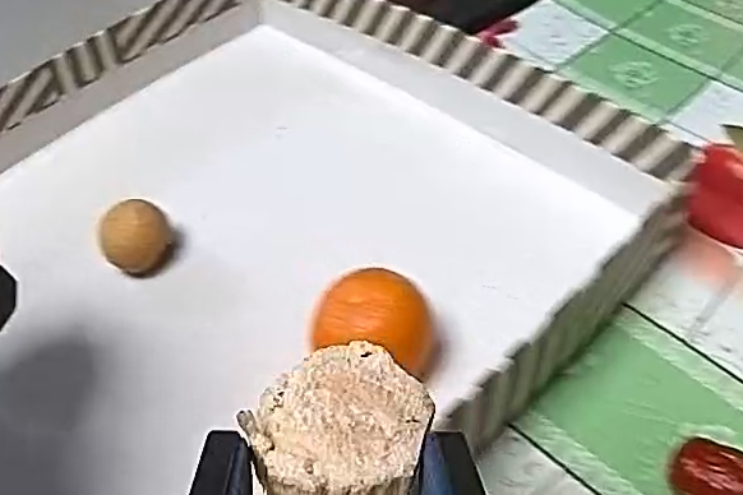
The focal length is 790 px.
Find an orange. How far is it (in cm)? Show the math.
Pixel: (374, 305)
Edge pixels: (321, 300), (433, 331)
Apparent span = √((433 − 321)² + (331 − 300)²) = 116 px
True span ≈ 3.1 cm
Depth = focal length × true span / apparent span = 790 × 3.1 / 116 = 21.1 cm
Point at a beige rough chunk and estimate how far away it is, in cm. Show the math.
Pixel: (338, 431)
Edge pixels: (266, 489), (428, 394)
Apparent span = √((428 − 266)² + (489 − 394)²) = 188 px
True span ≈ 3.0 cm
Depth = focal length × true span / apparent span = 790 × 3.0 / 188 = 12.6 cm
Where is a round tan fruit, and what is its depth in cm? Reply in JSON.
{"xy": [133, 235], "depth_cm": 25.1}
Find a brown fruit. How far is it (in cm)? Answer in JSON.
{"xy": [714, 477], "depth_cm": 18.0}
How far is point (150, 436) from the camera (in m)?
0.218
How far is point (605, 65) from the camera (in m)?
0.338
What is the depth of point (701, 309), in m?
0.234
